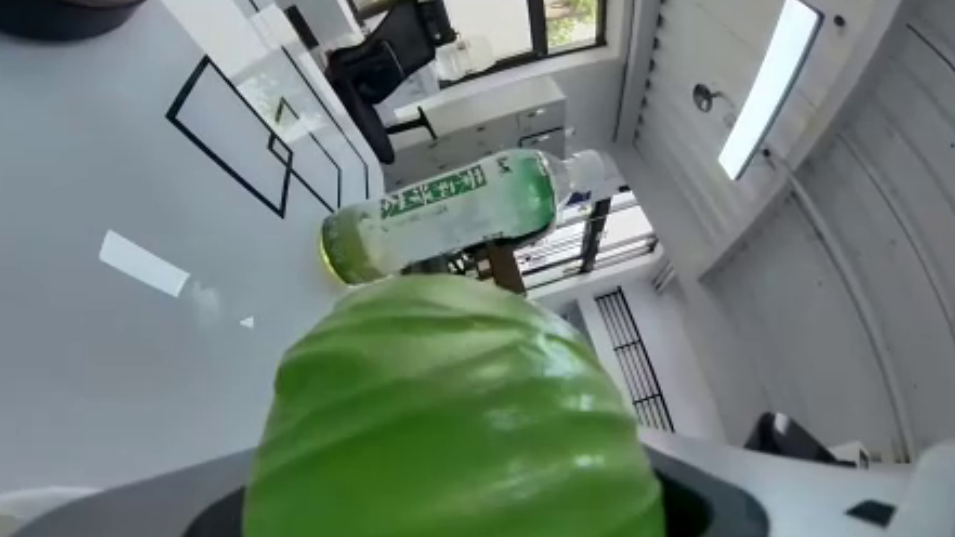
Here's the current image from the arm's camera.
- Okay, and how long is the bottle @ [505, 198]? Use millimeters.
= 222
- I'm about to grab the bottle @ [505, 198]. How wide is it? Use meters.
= 0.057
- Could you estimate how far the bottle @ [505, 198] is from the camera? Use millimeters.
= 221
